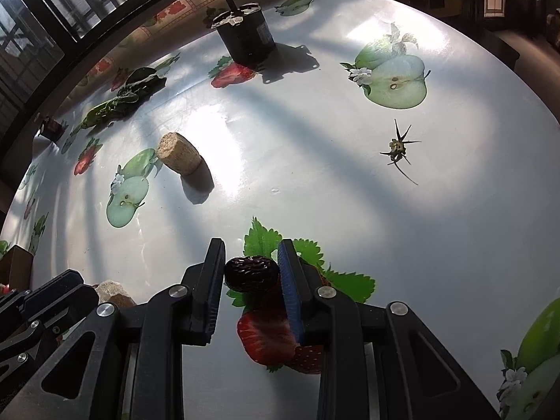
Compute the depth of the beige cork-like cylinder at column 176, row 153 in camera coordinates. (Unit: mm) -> 176 mm
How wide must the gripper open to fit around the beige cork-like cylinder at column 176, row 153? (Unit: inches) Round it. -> 1 in
